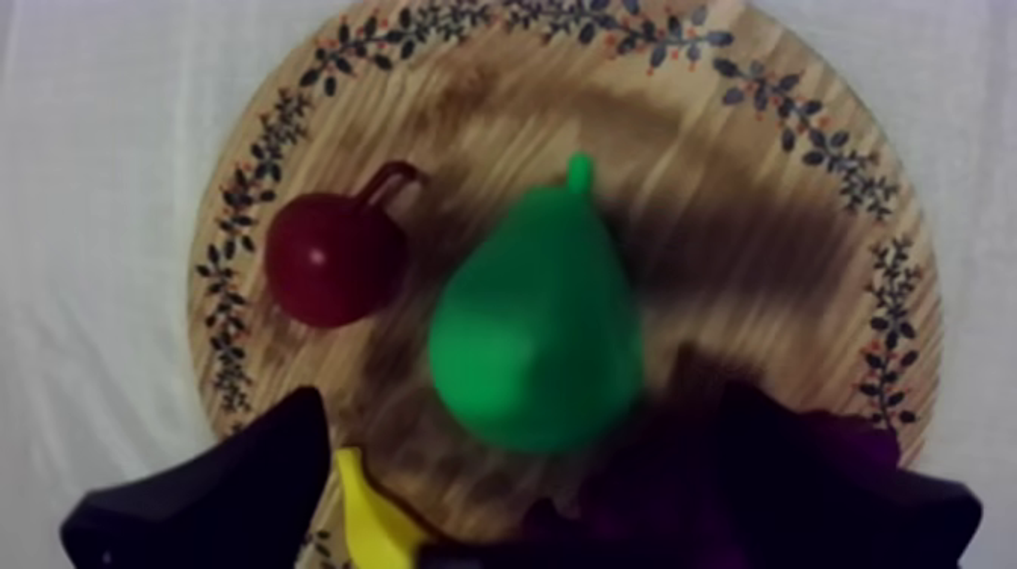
1. Should a rope on the small red fruit near (333, 261) be pulled rightwards to centre it in the frame?
yes
2. If the small red fruit near (333, 261) slid into the pear, which way would the pear get knocked from the camera's view, left or right?
right
